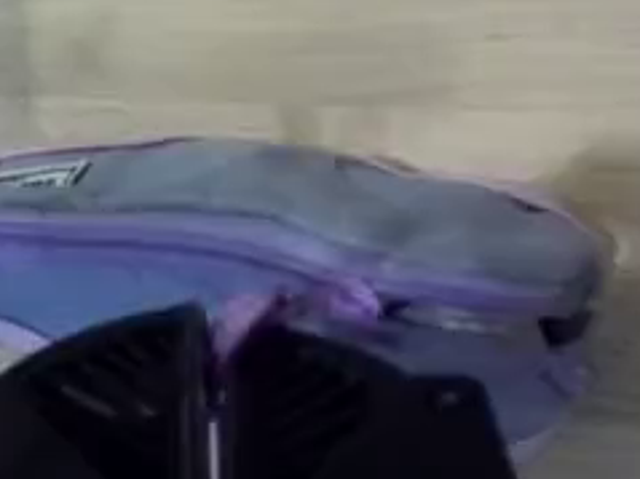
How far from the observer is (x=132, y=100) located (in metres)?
0.338

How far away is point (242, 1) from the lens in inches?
12.96

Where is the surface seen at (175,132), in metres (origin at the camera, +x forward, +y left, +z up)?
(0.333, 0.050, 0.037)

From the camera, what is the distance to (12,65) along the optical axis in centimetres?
35.0

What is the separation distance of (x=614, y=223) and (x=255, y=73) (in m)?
0.121

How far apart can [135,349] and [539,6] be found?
19.6 centimetres

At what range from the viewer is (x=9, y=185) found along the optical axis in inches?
10.80

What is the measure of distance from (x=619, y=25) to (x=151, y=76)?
150 mm

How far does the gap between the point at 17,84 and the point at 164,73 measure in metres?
0.059

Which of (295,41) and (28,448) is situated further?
(295,41)

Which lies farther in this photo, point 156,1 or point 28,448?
point 156,1

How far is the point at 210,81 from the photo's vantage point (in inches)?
13.03

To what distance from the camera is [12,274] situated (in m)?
0.266

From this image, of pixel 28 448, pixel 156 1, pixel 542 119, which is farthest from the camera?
pixel 156 1

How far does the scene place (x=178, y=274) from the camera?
232mm

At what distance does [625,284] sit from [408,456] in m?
0.179

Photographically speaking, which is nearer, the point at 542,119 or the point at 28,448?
the point at 28,448

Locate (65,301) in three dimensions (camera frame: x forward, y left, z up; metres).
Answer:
(0.267, 0.071, -0.017)

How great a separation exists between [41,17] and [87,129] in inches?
1.82

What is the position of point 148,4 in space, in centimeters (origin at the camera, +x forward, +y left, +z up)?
(33.8, 6.0, 8.2)

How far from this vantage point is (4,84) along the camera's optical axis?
351 mm

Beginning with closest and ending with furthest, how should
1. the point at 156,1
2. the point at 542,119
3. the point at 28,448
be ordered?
1. the point at 28,448
2. the point at 542,119
3. the point at 156,1

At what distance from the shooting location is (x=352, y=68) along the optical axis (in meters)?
0.319
